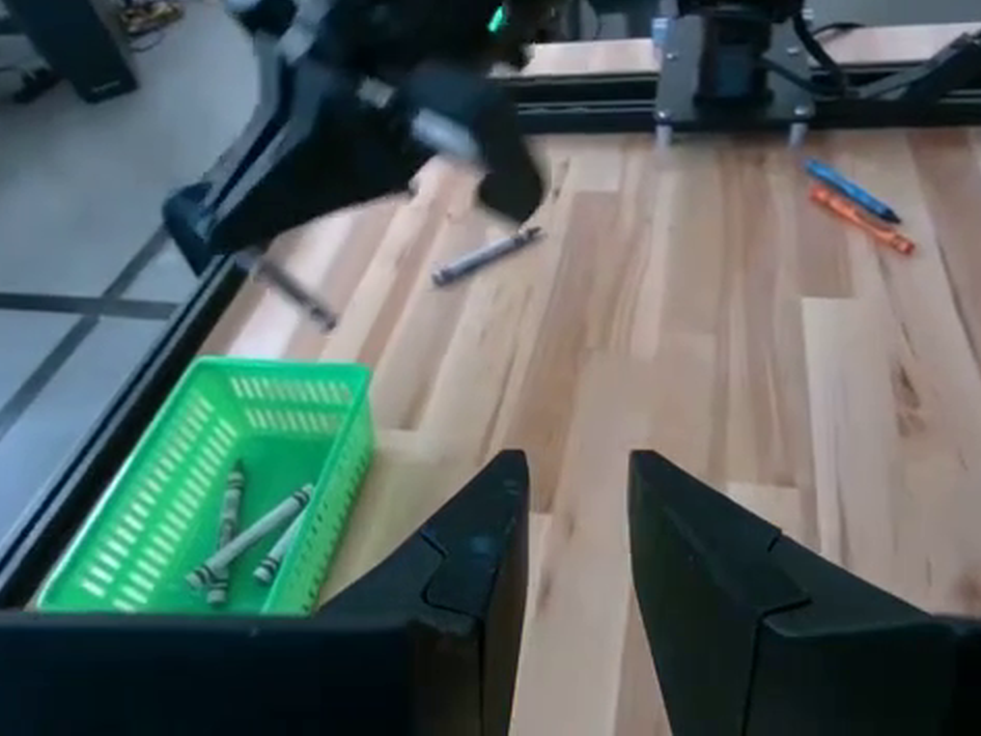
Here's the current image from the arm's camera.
Starting above the orange-red crayon at pixel x=888, y=237, does the gripper need to move left in the image to reach the grey crayon at pixel x=469, y=262? -> yes
From the viewpoint of someone standing in front of the camera but facing toward the lens, on which side, right or left, does the orange-red crayon at pixel x=888, y=237 sit relative to the grey crayon at pixel x=469, y=262? -> left
